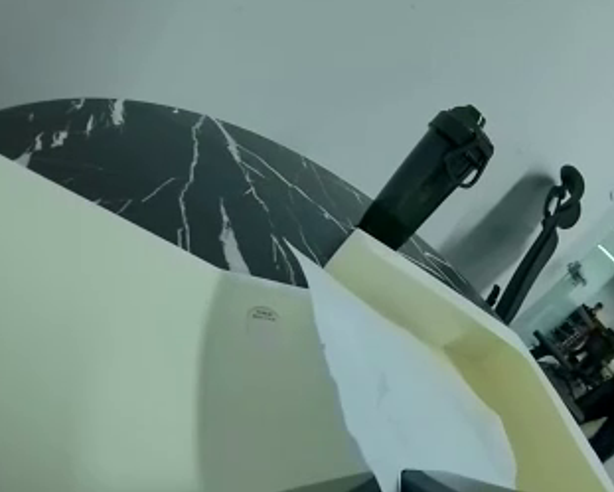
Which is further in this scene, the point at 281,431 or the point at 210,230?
the point at 210,230

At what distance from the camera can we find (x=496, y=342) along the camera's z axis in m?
0.21

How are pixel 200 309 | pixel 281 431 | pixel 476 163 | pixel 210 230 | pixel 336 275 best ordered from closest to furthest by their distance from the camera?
pixel 281 431
pixel 200 309
pixel 336 275
pixel 210 230
pixel 476 163

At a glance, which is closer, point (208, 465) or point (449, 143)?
point (208, 465)

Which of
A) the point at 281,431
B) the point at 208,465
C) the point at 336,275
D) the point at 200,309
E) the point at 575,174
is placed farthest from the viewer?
the point at 575,174

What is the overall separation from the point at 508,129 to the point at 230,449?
1.03m

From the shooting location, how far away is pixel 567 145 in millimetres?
846

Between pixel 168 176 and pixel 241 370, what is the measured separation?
182 mm

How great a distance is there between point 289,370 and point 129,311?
0.08 meters

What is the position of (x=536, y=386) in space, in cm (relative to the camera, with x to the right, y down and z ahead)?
(19.1, 11.2, 18.1)

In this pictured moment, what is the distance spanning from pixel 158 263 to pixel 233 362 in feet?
0.22

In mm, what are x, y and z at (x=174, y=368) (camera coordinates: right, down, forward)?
(-57, 47, 118)

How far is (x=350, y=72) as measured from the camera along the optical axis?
637mm

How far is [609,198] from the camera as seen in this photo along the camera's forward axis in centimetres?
108.0

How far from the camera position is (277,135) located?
0.69 m

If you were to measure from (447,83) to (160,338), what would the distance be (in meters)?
0.81

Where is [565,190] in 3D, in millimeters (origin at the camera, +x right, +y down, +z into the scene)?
(881, -261, 830)

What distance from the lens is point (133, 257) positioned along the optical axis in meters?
0.15

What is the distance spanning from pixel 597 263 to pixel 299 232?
7.199ft

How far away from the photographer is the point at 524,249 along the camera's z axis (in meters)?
1.17

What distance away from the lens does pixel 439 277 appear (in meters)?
0.48

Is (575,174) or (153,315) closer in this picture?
(153,315)

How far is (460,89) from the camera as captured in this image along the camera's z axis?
69.3cm
